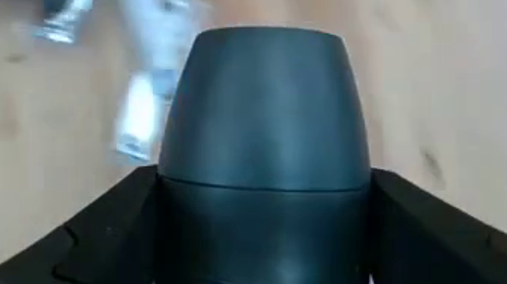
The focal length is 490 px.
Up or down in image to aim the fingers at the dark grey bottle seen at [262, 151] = up
